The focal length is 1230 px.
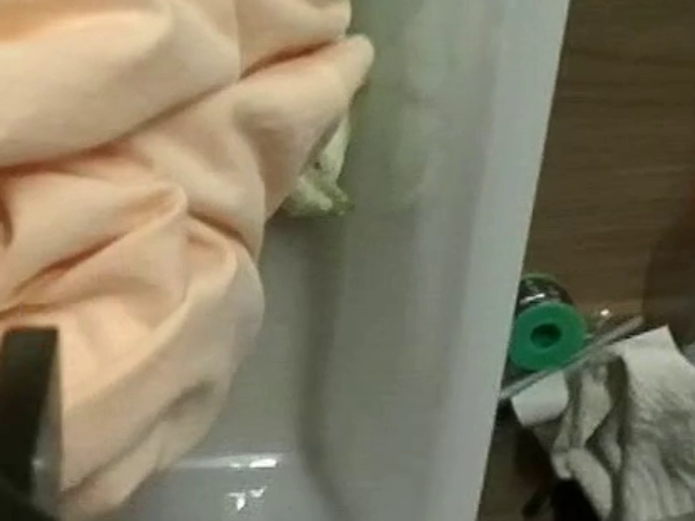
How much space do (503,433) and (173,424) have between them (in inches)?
23.02

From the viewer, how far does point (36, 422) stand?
12.8 cm

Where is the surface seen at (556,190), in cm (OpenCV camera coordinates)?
(12.0, -4.2, 74.5)

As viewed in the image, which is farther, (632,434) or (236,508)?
(632,434)

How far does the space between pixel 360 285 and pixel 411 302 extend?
0.135 ft

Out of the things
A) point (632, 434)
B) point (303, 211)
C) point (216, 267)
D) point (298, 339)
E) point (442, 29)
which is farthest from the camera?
point (632, 434)

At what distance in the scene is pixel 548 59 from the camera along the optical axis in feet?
0.933

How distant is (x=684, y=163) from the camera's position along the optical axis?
0.753 meters

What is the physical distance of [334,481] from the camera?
0.428 meters

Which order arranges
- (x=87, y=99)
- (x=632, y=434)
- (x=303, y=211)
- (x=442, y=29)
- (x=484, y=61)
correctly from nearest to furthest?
1. (x=87, y=99)
2. (x=484, y=61)
3. (x=442, y=29)
4. (x=303, y=211)
5. (x=632, y=434)

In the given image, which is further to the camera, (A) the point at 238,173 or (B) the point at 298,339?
(B) the point at 298,339

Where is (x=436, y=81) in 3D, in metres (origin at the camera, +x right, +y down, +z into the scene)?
(0.022, -0.047, 0.323)

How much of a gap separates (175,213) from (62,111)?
32 millimetres

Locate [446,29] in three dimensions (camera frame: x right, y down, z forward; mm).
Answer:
(24, -59, 316)

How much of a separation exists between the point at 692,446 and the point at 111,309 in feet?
1.917

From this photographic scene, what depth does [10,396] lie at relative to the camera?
0.133 metres

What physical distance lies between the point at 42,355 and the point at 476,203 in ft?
0.582

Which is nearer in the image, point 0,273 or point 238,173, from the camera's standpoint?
point 0,273

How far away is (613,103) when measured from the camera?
0.722 m

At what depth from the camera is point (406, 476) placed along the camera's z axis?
0.369 metres

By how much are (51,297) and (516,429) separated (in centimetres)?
62.2

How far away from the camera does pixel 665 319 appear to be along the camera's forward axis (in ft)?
2.647

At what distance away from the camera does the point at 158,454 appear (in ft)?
0.901
